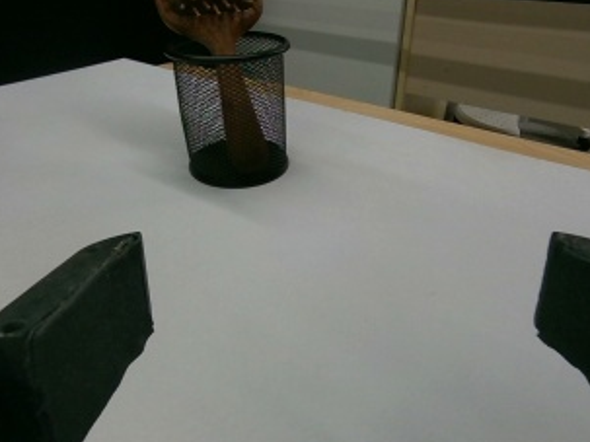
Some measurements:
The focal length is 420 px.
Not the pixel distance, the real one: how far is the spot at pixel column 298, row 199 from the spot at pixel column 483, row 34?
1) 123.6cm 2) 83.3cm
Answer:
1
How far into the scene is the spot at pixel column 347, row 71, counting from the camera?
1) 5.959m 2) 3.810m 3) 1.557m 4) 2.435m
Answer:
3
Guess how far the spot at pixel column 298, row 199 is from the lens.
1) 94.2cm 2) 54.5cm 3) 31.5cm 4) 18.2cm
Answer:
3
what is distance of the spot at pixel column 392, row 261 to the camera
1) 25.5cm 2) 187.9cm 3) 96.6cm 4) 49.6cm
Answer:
1
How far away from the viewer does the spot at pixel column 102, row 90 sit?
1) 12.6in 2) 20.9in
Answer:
2
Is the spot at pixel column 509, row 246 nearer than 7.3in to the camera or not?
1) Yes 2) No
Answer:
2
